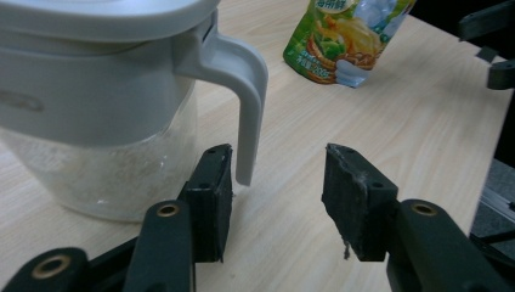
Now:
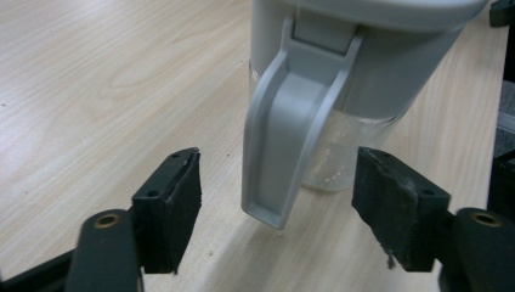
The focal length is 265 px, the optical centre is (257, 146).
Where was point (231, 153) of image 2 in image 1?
hidden
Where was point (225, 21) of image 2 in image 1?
hidden
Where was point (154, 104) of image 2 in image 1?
hidden
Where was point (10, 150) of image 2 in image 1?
out of view
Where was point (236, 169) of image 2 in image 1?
hidden
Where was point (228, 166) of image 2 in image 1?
hidden
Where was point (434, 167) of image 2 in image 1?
hidden
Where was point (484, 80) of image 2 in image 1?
[473, 158]
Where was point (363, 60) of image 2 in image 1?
moved
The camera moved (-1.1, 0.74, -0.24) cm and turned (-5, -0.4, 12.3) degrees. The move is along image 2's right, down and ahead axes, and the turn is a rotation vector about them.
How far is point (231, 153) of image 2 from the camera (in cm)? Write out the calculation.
In image 1: hidden, so can't triangulate
Depth by eye ≈ 17.2 cm
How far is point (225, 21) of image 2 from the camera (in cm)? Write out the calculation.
In image 1: hidden, so can't triangulate
Depth by eye ≈ 26.4 cm
